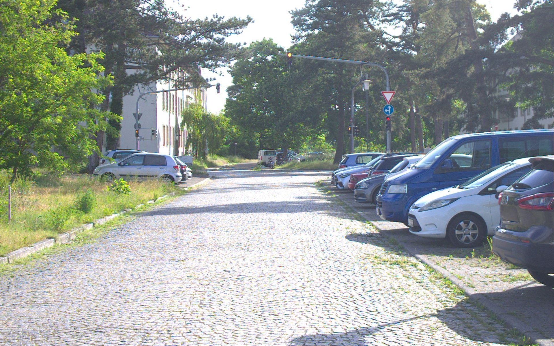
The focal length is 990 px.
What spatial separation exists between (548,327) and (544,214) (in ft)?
5.40

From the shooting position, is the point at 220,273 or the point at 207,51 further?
the point at 207,51

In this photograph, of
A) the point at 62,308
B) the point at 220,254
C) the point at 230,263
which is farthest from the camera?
the point at 220,254

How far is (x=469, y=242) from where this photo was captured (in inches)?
641

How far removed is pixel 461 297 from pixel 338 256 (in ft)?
12.9

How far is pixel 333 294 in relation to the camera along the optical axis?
10524mm

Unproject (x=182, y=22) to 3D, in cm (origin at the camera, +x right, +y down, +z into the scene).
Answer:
(-561, -889, 6001)

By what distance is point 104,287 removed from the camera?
36.8ft

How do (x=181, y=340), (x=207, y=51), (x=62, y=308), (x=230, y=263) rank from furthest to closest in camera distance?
1. (x=207, y=51)
2. (x=230, y=263)
3. (x=62, y=308)
4. (x=181, y=340)

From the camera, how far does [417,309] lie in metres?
9.86

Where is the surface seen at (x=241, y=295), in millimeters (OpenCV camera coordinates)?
(-356, 1304, 10338)

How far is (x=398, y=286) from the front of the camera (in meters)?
11.6

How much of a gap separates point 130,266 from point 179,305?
3.86m

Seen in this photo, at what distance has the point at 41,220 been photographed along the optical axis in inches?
747

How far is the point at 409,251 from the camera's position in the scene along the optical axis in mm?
16205

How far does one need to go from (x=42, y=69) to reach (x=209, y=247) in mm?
25003

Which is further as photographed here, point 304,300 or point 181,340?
point 304,300

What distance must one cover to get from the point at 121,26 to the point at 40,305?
50.8m

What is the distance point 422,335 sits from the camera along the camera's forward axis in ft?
27.2

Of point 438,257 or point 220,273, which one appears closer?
point 220,273

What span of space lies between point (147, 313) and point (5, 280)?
4.05 meters

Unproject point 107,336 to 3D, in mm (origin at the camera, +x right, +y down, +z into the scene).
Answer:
(-1399, 1385, 8233)

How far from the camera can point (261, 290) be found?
35.4ft
